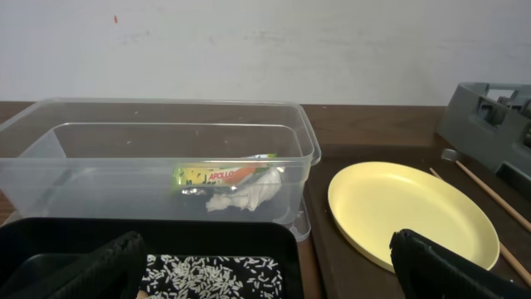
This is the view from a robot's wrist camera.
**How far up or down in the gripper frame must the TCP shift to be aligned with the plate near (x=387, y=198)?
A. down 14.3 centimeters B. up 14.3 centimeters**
A

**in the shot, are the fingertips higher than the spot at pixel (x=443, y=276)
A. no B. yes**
B

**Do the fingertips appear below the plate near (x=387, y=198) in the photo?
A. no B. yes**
B

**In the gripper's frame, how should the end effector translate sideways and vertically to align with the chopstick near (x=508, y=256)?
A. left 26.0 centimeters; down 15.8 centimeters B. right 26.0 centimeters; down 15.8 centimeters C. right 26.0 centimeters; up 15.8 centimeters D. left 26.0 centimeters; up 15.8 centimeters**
B

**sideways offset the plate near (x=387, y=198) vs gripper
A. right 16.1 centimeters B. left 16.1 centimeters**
A

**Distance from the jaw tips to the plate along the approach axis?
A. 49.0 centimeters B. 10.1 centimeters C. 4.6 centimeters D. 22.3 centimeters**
D

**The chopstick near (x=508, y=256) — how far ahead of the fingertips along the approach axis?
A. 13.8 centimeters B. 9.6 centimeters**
A

